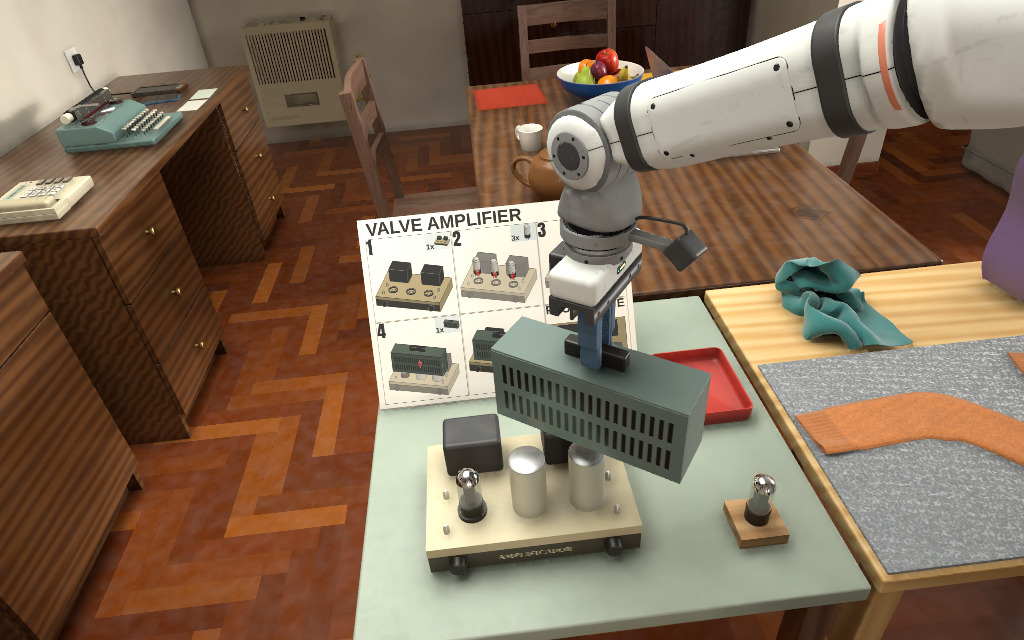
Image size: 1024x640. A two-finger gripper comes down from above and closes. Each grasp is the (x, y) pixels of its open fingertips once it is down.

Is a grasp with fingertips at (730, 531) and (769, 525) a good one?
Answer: No

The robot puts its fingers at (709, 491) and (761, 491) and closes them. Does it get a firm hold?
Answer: No

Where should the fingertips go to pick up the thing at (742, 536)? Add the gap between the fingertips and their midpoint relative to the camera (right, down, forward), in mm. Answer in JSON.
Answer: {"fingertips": [[741, 497], [779, 492]], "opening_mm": 47, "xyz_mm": [302, 213, 794]}

